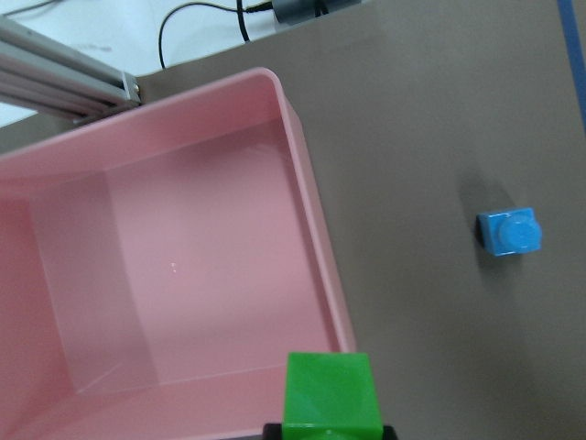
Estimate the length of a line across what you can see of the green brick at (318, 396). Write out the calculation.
True size ≈ 2.9 cm
Edge pixels: (286, 396), (375, 396)
Apparent size = 375 - 286 = 89 px
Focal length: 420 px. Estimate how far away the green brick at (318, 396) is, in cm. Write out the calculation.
Distance from the camera = focal length * true size / apparent size = 420 * 2.9 / 89 = 13.7 cm
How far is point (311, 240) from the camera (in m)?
0.376
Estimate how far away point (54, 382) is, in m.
0.421
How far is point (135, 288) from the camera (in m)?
0.417
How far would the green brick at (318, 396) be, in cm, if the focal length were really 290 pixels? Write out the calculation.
Distance from the camera = focal length * true size / apparent size = 290 * 2.9 / 89 = 9.4 cm
